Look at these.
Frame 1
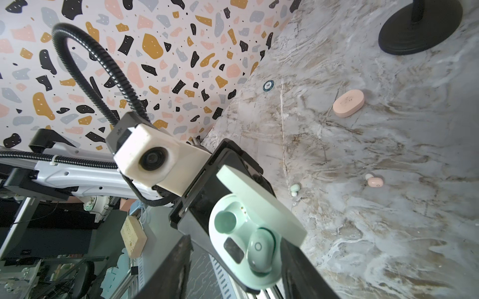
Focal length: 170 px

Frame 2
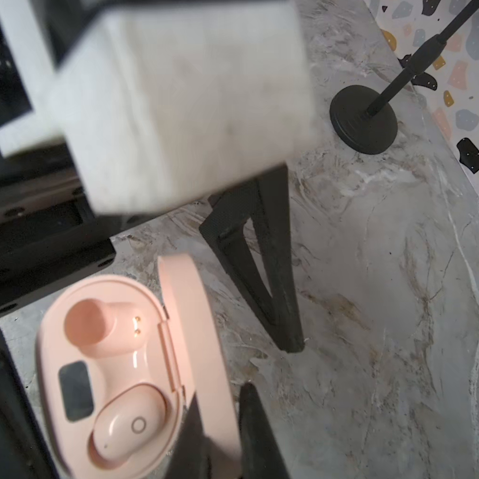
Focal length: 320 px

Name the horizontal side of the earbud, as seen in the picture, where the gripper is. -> Right.
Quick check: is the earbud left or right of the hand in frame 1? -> Right.
